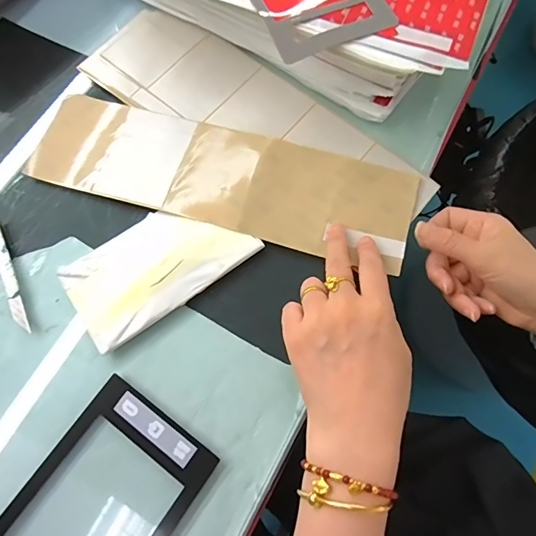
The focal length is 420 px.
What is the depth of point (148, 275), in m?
0.334
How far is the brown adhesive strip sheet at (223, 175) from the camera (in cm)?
36.7
